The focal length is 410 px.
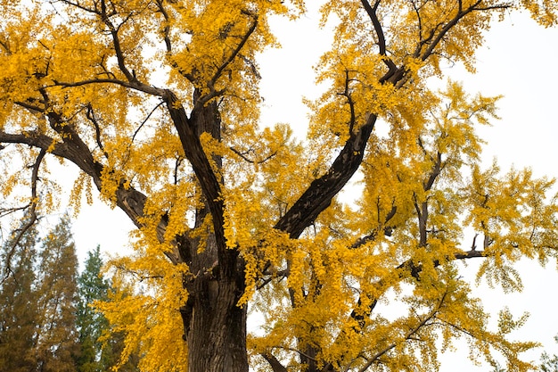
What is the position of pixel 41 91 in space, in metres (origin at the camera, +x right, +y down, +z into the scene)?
(-3.01, -1.20, 5.21)

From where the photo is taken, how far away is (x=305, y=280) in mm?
5992

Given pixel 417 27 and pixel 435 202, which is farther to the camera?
pixel 435 202

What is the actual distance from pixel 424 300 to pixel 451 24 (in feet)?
14.4

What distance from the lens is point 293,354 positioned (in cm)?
832

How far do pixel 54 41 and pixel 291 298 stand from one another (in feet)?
20.7

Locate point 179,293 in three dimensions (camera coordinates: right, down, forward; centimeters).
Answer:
(-110, 119, 456)

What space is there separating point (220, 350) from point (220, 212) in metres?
1.62

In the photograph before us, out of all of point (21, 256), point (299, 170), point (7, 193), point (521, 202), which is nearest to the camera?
point (299, 170)

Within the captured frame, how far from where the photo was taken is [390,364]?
6.61 m

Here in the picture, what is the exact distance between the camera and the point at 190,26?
4582 millimetres

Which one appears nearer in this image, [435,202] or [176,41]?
[176,41]

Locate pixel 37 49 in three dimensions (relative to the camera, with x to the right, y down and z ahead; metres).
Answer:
(-3.17, -1.79, 5.41)

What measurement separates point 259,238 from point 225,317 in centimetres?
120

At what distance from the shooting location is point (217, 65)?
469 cm

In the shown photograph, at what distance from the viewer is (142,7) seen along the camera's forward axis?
5.09 m

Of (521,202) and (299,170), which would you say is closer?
(299,170)

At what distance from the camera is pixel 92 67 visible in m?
5.01

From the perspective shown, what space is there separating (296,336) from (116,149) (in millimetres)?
4379

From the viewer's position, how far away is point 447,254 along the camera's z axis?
8.00 m

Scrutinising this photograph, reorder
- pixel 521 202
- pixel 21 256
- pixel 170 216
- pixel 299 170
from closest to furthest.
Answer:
pixel 170 216
pixel 299 170
pixel 521 202
pixel 21 256

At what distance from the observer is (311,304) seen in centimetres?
634

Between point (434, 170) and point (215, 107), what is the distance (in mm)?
5751
